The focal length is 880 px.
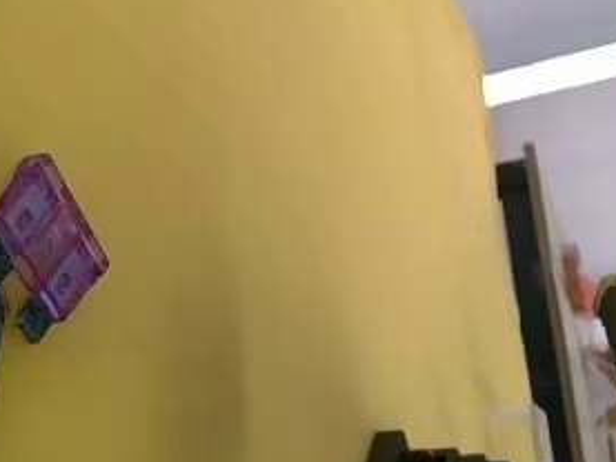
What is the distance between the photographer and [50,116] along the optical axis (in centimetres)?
11.8

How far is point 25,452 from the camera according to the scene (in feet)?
0.325

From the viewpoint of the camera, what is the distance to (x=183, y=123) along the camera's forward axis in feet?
0.519

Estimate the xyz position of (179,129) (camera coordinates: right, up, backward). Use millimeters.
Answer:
(-24, 18, -156)

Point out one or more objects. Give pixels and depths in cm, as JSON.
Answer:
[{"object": "purple fuse", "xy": [52, 240], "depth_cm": 10.6}]

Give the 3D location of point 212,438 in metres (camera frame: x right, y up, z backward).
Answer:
(-0.016, -0.035, -0.145)

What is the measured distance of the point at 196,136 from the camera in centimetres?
16.3

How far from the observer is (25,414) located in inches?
3.96

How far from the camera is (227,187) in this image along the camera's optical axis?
17.3 cm

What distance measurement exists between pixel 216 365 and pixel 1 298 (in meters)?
0.061

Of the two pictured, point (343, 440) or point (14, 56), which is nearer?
point (14, 56)

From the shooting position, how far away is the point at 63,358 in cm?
11.0

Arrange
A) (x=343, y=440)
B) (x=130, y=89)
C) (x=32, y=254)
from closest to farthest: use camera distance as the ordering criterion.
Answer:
(x=32, y=254) < (x=130, y=89) < (x=343, y=440)

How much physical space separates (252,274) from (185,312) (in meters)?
0.034

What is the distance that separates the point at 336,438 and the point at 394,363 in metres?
0.066

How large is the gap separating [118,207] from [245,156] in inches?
2.29

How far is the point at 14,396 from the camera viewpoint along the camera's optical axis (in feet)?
0.327
